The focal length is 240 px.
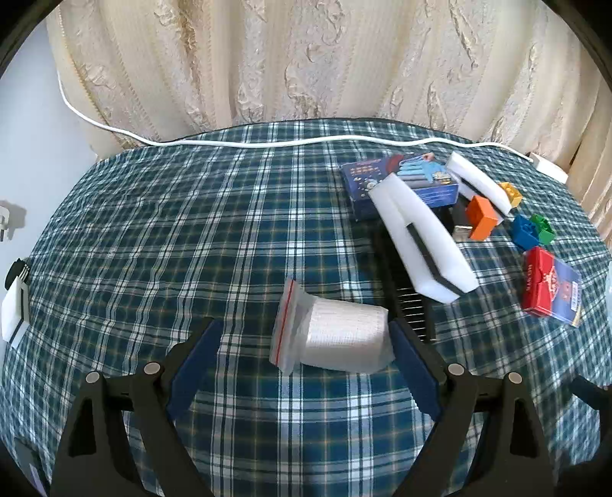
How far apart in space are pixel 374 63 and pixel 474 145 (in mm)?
311

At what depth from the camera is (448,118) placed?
0.357 meters

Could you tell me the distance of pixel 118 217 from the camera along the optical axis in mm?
309

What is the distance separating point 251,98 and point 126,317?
0.387 m

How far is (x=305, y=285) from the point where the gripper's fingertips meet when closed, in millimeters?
93

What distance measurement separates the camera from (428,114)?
0.358m

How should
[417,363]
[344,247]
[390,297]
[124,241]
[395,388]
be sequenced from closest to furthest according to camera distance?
[417,363], [395,388], [390,297], [344,247], [124,241]

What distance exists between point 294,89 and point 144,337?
16.98 inches

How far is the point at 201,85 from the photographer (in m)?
0.294

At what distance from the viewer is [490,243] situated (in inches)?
9.66

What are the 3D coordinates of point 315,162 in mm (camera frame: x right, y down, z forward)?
(22, -151, 362)

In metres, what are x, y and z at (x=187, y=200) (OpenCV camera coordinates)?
(-0.171, -0.082, 0.316)

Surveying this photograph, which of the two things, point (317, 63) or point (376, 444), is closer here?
point (376, 444)

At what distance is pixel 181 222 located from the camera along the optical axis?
28.7 centimetres

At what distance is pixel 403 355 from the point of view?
0.088 m

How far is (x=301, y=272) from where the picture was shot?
233 millimetres

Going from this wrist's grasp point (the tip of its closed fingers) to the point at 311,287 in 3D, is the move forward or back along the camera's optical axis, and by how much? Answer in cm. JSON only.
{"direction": "forward", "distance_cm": 9.1}

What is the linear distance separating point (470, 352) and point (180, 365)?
23.1cm

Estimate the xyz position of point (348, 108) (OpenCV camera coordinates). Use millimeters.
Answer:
(88, -276, 373)

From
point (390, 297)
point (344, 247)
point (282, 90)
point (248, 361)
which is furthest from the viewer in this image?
point (282, 90)

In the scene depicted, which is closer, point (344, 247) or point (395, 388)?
point (395, 388)

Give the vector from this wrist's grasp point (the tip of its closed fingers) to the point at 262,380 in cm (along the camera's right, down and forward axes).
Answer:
(-3.2, 6.6, 3.8)

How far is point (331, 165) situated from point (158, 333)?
0.333 metres

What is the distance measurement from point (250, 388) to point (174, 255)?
0.179m

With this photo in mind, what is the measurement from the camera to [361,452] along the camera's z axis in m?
0.126

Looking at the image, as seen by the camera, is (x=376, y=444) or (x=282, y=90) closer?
(x=376, y=444)

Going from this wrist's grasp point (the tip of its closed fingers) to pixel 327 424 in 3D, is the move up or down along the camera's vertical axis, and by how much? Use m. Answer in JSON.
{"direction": "down", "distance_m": 0.094}
